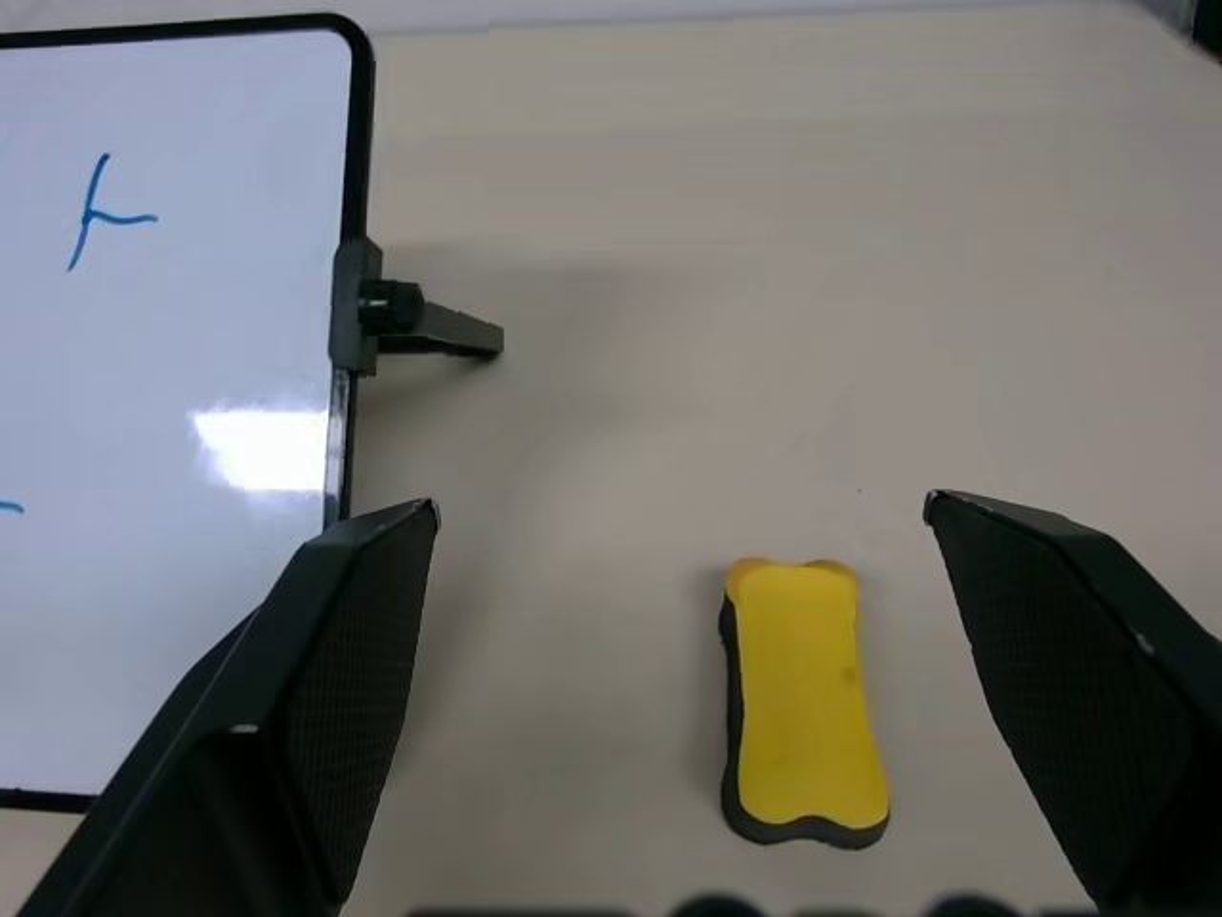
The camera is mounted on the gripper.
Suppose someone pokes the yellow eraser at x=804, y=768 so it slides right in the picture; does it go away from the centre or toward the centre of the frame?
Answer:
away from the centre
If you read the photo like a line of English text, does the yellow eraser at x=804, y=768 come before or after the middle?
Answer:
after
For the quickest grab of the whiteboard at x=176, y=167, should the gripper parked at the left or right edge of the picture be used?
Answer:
left
